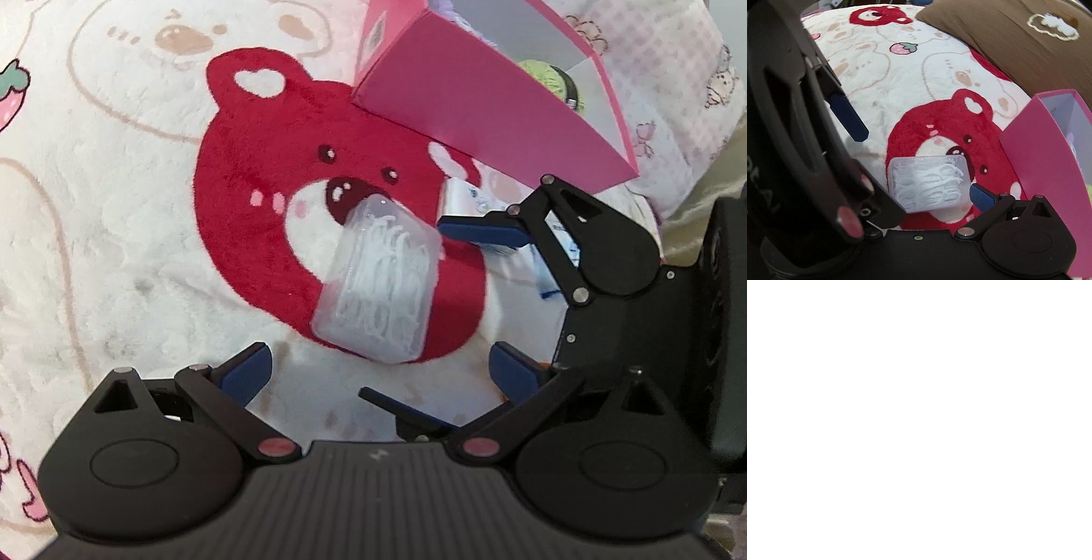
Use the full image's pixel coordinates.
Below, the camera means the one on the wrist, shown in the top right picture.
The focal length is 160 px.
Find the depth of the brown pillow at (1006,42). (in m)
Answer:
~0.295 m
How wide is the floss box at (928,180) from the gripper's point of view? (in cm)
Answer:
~6.0 cm
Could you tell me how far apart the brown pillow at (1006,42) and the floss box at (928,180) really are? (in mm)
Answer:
~390 mm
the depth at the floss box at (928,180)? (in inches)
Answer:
~6.6 in
